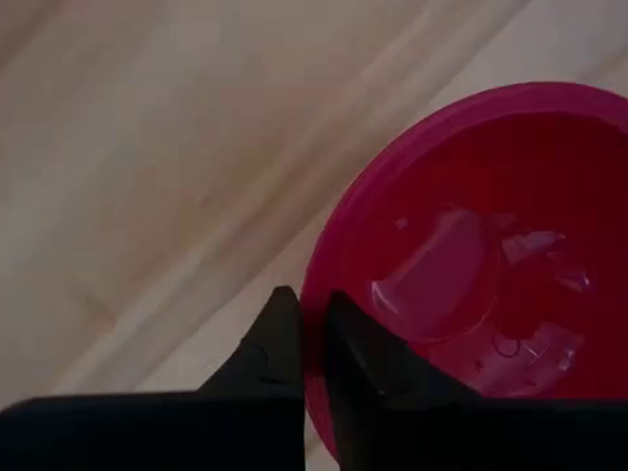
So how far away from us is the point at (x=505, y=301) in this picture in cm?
Close to 13.4 cm.
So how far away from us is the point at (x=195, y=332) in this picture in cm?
Close to 15.2 cm.
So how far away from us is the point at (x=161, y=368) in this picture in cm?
Close to 15.2 cm.
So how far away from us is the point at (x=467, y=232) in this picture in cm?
Close to 13.0 cm.
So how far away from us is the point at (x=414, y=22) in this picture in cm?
Close to 14.5 cm.
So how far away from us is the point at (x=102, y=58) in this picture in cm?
Close to 13.2 cm.
